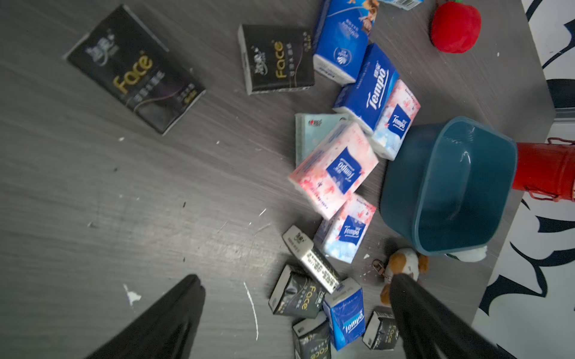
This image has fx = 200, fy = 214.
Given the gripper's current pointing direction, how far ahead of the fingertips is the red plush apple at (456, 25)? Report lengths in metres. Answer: 0.243 m
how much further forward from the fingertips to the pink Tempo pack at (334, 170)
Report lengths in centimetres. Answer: 9.2 cm
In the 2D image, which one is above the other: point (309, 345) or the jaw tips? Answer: The jaw tips
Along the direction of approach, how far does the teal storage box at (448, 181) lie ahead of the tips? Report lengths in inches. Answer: 9.6 in
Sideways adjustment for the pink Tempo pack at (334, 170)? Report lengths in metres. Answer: 0.036 m to the right
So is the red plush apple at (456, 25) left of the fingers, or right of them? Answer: Right
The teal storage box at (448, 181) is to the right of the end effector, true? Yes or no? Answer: Yes
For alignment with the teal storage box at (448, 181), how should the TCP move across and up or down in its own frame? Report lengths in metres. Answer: 0.273 m to the right, 0.082 m down
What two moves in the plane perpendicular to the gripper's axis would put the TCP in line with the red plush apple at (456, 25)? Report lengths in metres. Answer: 0.208 m to the right, 0.130 m up
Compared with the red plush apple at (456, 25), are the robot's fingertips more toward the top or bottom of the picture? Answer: Bottom
